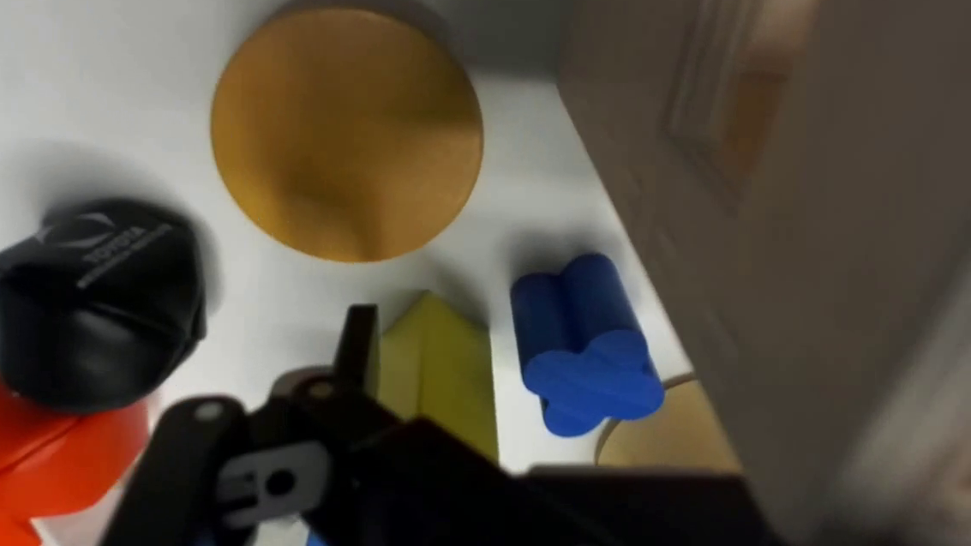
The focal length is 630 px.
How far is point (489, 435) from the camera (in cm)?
17.2
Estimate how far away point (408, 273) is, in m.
0.205
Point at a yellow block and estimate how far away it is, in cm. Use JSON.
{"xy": [440, 375], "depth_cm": 17.9}
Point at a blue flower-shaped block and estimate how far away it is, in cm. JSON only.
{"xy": [584, 350], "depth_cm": 17.3}
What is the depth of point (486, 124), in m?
0.177
